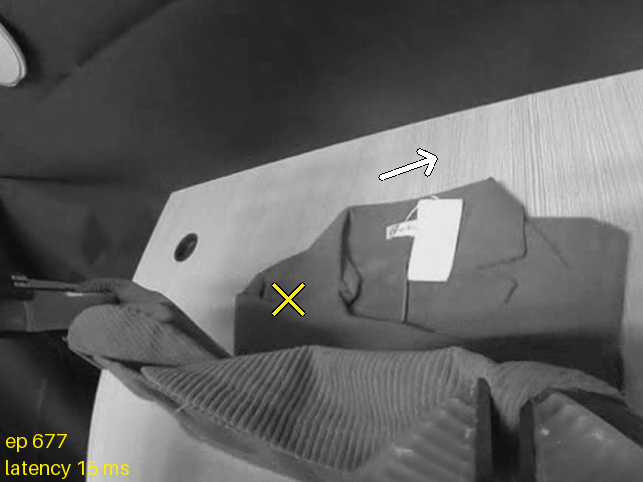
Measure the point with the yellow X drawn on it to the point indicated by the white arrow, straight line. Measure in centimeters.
23.5 cm
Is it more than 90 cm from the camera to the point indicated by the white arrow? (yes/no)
No
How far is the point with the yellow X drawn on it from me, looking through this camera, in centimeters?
49.2 cm
